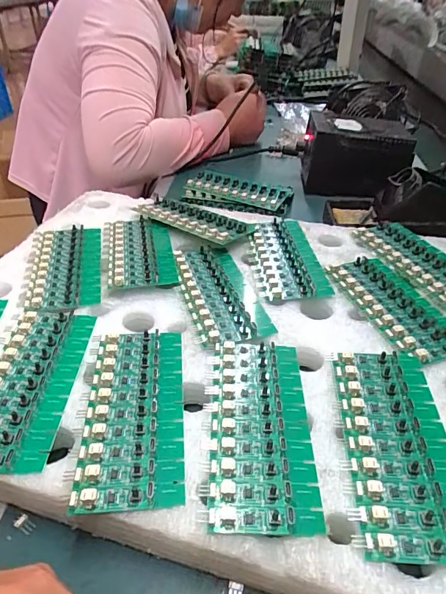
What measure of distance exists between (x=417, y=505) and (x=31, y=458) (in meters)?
0.221

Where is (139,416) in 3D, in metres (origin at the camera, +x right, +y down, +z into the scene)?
(-0.054, 0.077, 0.277)

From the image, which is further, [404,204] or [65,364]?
[404,204]

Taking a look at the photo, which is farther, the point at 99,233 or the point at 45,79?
the point at 45,79

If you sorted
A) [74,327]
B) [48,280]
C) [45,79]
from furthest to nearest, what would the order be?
1. [45,79]
2. [48,280]
3. [74,327]

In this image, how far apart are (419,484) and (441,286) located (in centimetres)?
20.3

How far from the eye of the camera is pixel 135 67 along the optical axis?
63.8 cm

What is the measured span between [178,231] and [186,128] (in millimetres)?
324

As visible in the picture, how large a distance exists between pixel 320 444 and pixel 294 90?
1.114 meters

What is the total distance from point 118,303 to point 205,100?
2.728 ft

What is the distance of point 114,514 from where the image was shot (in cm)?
23.1

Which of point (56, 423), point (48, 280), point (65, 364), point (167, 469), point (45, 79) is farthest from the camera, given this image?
point (45, 79)

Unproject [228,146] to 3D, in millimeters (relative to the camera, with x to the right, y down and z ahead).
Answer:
(10, -278, 792)

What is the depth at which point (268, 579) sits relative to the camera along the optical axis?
0.714ft

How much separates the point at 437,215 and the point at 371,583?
16.88 inches

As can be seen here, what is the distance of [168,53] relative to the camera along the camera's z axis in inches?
29.26

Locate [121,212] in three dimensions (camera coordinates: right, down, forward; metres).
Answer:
(-0.120, -0.100, 0.506)

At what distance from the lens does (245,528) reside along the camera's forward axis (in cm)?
22.5

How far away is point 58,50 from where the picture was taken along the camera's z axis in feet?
2.416

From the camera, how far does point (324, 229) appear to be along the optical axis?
0.491 m

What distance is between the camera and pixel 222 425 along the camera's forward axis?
269 millimetres

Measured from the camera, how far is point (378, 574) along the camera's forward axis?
210 mm

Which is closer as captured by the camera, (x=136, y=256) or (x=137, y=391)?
(x=137, y=391)
